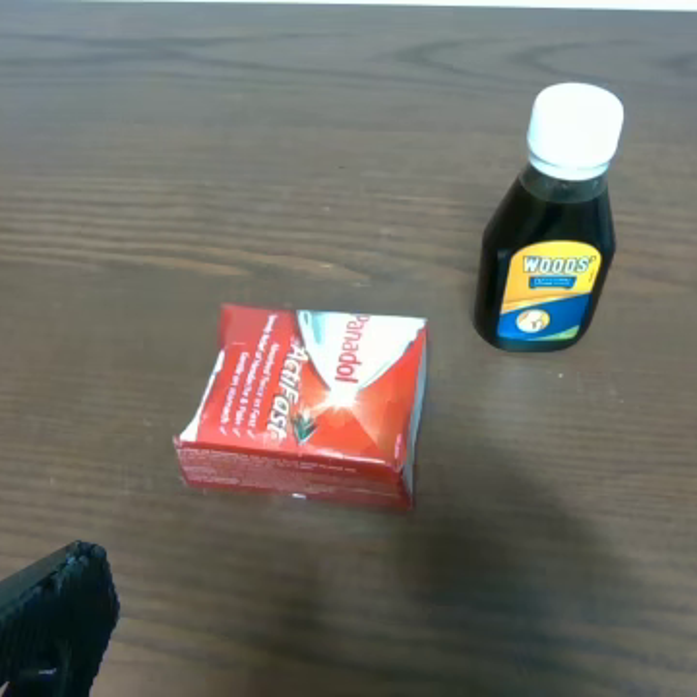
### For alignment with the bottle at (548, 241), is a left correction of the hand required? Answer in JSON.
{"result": false}

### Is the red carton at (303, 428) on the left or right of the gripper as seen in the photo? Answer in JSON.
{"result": "left"}

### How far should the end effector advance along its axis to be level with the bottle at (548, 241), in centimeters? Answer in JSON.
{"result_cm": 15.8}

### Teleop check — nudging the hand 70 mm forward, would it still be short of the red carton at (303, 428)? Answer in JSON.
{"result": true}

